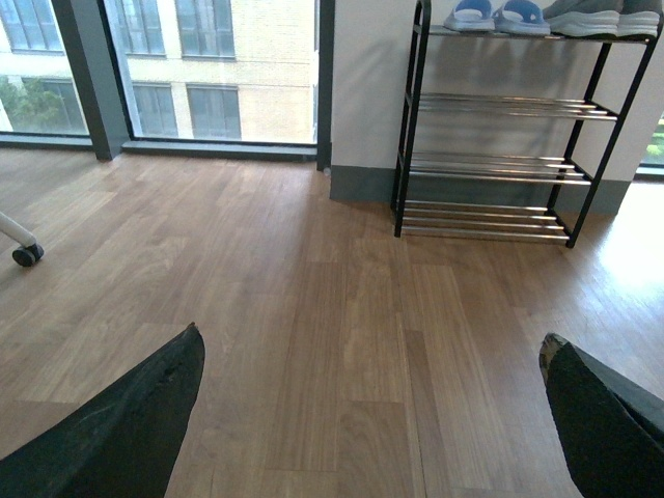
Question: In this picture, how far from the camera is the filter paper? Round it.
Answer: The camera can't see the filter paper from here.

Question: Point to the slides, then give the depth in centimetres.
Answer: x=497, y=16, 89 cm

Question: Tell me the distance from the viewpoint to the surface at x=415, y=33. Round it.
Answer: Somewhere near 107 cm.

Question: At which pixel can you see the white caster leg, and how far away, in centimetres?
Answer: x=23, y=248, 104 cm

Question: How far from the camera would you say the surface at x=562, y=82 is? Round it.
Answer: It's roughly 111 cm from the lens.

